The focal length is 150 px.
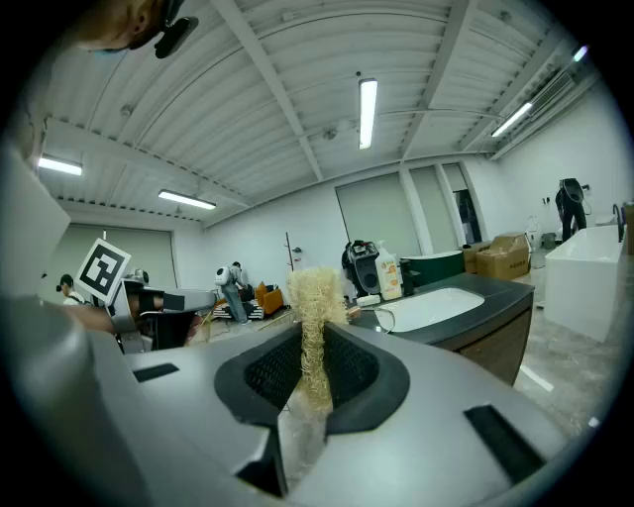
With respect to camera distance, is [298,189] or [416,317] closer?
[416,317]

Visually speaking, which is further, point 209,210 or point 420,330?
point 209,210

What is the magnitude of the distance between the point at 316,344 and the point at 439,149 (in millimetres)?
4504

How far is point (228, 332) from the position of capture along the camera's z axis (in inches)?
95.85

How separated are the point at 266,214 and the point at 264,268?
1375mm

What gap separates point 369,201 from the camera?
10.678 feet

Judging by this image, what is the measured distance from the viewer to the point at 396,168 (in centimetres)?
302.0

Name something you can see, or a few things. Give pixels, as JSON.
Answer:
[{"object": "straw-coloured loofah scrubber", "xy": [315, 294]}]

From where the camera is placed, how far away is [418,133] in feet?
6.35

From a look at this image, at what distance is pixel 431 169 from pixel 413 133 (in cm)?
138.2

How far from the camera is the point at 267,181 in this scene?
3.07 m

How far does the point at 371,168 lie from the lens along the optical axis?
3.16m

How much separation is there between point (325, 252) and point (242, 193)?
2.41 m

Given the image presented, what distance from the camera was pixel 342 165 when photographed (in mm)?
3091

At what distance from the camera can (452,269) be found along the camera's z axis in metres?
2.10

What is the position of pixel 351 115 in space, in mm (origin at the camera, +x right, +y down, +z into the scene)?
(488, -1908, 1661)

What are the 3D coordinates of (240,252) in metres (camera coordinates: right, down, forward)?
(-2.041, 0.049, 3.745)

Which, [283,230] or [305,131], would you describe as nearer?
[305,131]
